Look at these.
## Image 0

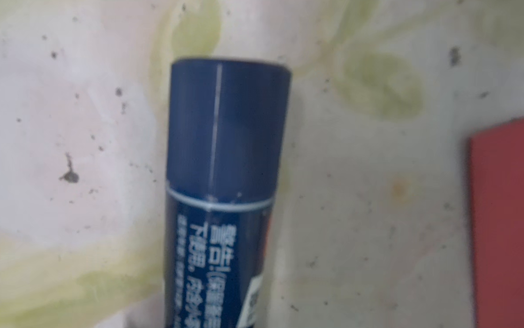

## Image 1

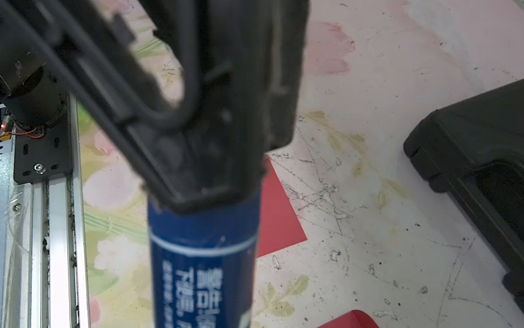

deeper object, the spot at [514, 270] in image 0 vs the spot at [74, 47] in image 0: the spot at [514, 270] in image 0
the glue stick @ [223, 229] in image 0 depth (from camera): 62 mm
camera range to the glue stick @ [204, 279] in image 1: 57 mm
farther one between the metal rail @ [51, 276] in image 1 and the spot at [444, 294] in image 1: the spot at [444, 294] in image 1
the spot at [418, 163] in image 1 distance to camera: 393 mm
